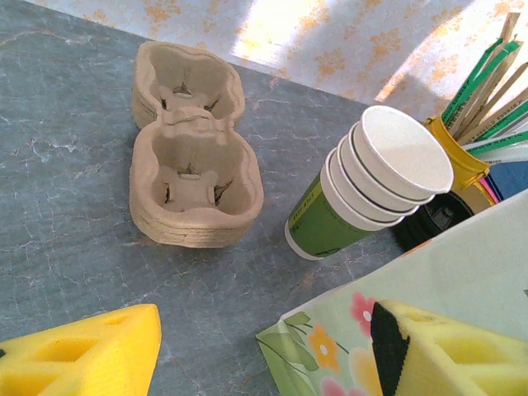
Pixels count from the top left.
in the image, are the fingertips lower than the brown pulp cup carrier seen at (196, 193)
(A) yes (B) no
A

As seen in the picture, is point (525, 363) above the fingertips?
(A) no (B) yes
A

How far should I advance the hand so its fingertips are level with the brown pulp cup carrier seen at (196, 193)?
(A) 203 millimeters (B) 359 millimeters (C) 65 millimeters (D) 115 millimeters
A

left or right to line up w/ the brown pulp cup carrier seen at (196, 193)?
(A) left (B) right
A

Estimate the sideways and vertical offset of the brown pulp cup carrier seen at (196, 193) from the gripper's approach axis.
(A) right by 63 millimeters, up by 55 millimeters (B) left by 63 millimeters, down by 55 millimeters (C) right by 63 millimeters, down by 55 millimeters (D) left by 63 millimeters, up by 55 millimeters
B

